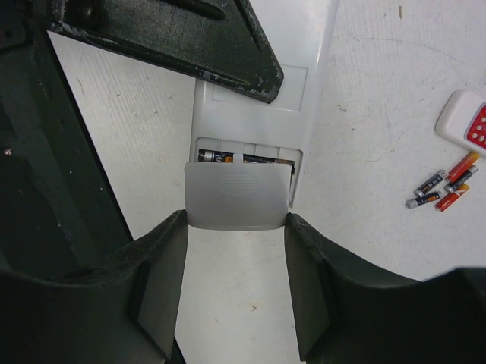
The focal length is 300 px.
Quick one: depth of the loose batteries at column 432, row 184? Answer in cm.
It's about 35.4 cm away.
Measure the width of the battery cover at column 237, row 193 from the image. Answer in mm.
My estimate is 33 mm.
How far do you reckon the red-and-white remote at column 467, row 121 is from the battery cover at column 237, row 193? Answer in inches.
My estimate is 12.8 in.
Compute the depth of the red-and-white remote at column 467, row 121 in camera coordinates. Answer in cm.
32.9 cm from the camera.
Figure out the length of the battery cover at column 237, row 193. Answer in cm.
About 4.8 cm.
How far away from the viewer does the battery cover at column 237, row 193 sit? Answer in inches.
5.5 in, roughly.
